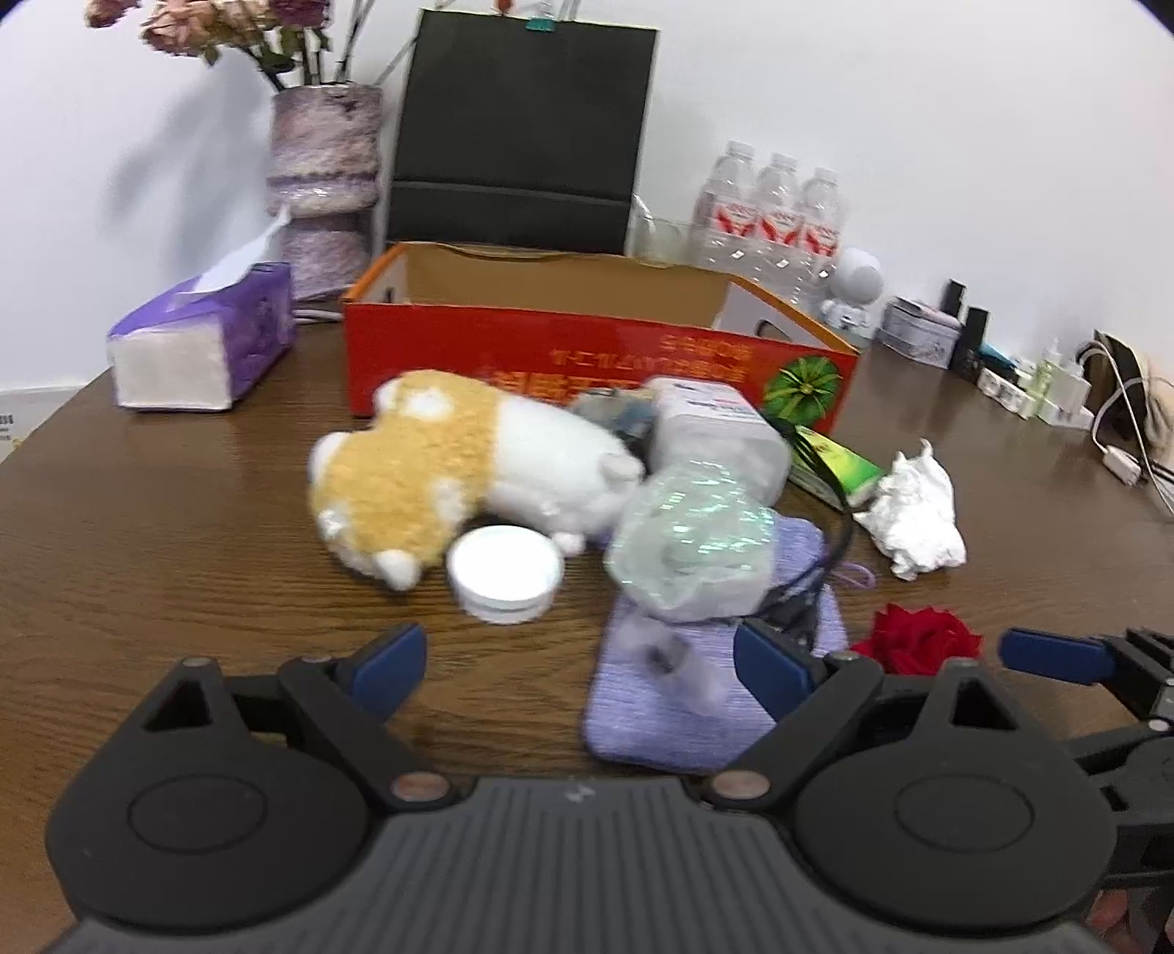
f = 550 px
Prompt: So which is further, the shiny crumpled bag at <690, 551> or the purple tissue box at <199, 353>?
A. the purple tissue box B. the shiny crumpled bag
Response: A.

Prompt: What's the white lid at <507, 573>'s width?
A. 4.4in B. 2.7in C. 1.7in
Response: C.

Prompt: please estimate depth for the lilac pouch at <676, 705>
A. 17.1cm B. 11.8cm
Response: A.

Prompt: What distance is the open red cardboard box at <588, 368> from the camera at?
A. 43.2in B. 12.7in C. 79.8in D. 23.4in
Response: B.

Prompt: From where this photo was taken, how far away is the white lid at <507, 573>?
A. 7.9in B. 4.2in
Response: A.

